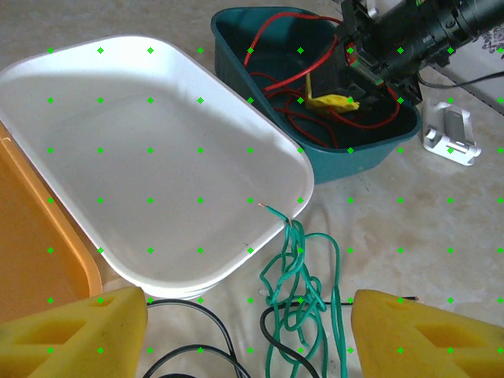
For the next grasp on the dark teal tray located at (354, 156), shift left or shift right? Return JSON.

{"estimate": "right"}

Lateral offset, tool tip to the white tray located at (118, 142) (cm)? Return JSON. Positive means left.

{"left_cm": 12.6}

